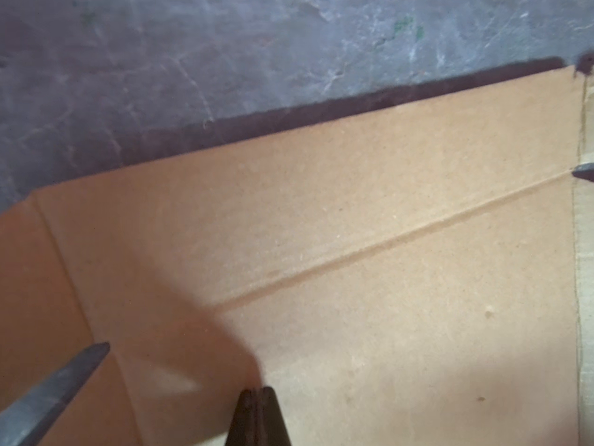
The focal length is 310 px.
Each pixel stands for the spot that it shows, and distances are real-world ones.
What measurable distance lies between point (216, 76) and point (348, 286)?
72 millimetres

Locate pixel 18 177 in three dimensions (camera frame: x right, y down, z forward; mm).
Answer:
(-65, -10, 66)

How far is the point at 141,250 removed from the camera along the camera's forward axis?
0.077 meters

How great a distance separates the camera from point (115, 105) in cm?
7.3

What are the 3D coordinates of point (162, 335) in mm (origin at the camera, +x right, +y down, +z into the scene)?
(-37, 29, 82)

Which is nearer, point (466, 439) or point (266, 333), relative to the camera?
point (266, 333)

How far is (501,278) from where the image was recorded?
0.447 ft

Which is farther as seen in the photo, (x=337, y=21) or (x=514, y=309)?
(x=514, y=309)

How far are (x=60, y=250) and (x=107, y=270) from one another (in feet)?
0.038

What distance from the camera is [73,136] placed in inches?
2.75

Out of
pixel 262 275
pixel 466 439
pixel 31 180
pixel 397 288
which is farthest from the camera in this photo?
pixel 466 439

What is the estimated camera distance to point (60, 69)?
0.067m

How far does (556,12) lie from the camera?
0.137 m

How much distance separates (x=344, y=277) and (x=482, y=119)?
73 mm

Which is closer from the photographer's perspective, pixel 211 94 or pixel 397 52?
pixel 211 94

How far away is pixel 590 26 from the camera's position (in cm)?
14.7

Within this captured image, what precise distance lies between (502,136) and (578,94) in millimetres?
44

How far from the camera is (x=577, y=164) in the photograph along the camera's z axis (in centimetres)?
14.7

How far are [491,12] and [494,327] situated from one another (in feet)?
0.363

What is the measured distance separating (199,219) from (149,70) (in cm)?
3.7

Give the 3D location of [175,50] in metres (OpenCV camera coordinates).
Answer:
(-0.031, -0.041, 0.078)

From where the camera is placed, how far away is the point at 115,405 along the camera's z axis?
7.9 centimetres

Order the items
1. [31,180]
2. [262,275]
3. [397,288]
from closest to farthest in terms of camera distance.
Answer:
[31,180]
[262,275]
[397,288]
